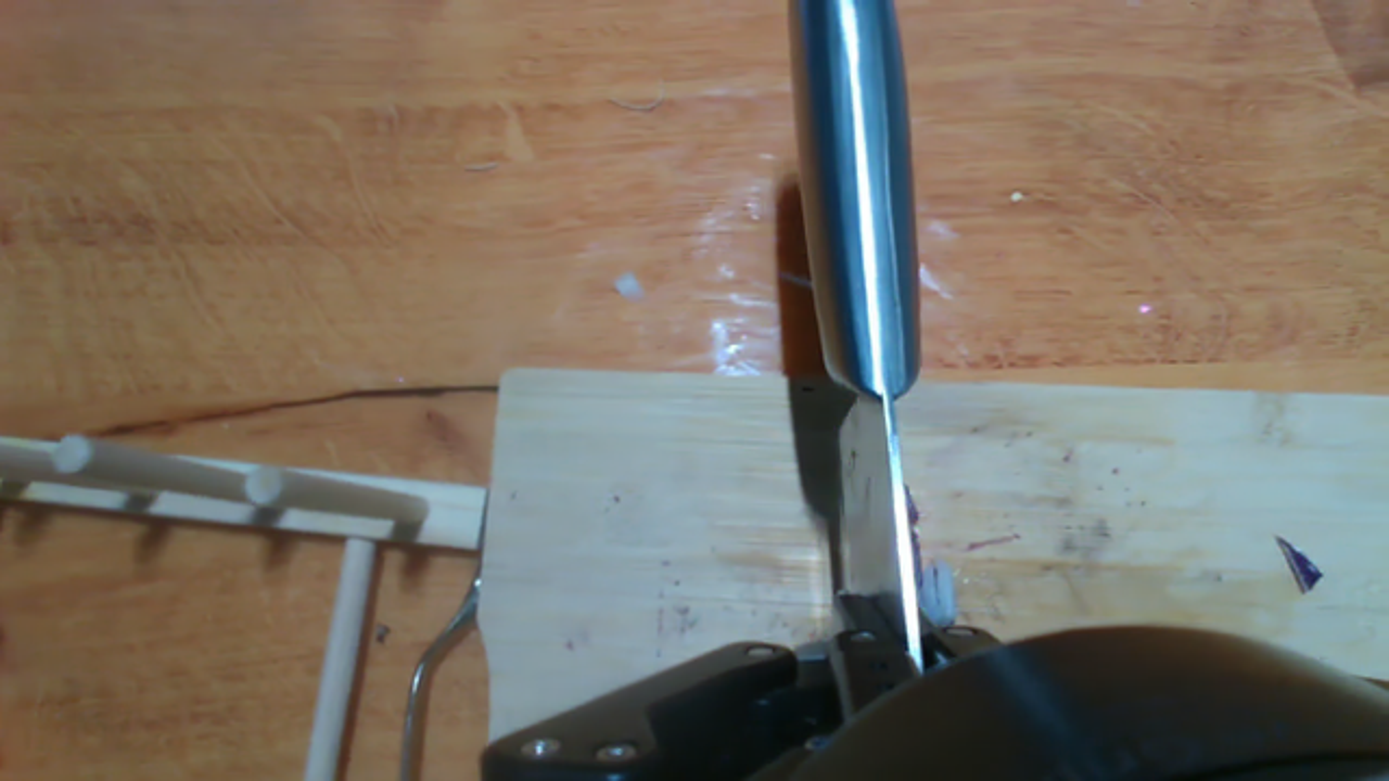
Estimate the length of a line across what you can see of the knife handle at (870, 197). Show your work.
Real size ≈ 2.0 cm
Opposite edges: (804, 202), (912, 194)
Size in the image = sqrt((912 - 804)^2 + (202 - 194)^2) = 108 px
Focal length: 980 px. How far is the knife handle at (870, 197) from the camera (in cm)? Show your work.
Distance from the camera = focal length * real size / size in the image = 980 * 2.0 / 108 = 18.1 cm
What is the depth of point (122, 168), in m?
0.35
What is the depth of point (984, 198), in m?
0.34
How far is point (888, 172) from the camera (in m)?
0.18
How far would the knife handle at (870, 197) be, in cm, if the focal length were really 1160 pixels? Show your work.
Distance from the camera = focal length * real size / size in the image = 1160 * 2.0 / 108 = 21.5 cm
